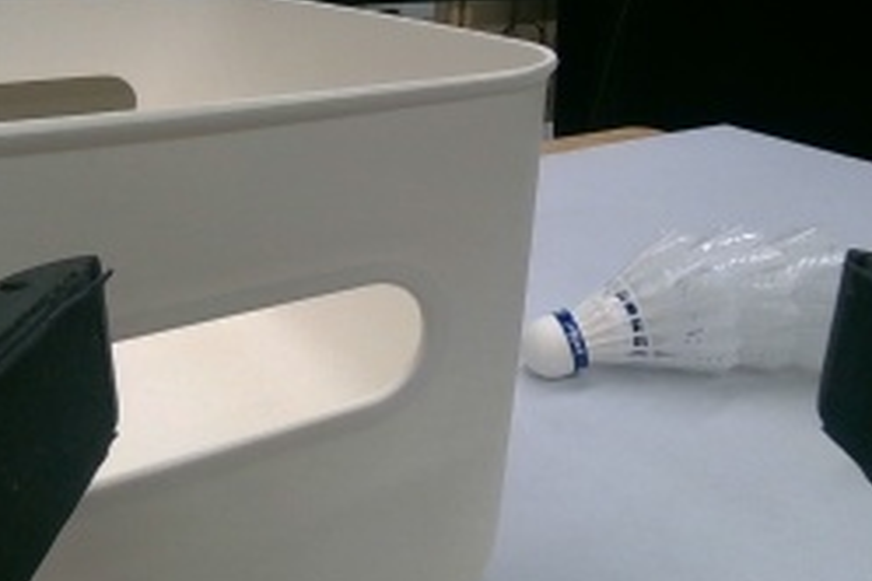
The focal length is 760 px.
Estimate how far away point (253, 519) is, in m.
0.149
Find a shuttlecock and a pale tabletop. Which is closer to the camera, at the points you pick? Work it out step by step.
Shuttlecock: pixel (695, 306), depth ≈ 30.3 cm
Pale tabletop: pixel (730, 516), depth ≈ 24.3 cm
Compare the depths: 24.3 < 30.3
Closer to the camera: pale tabletop
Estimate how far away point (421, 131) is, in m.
0.137
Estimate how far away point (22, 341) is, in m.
0.072
